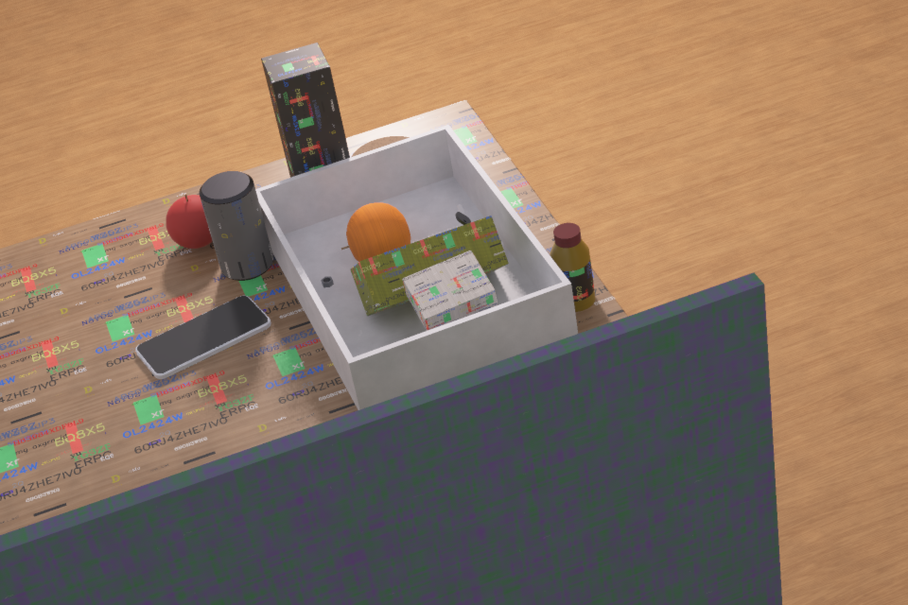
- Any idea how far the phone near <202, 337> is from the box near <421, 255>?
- Roughly 0.9 feet in a straight line.
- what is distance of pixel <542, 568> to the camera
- About 5.7 feet.
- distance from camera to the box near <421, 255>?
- Roughly 6.7 feet from the viewpoint.
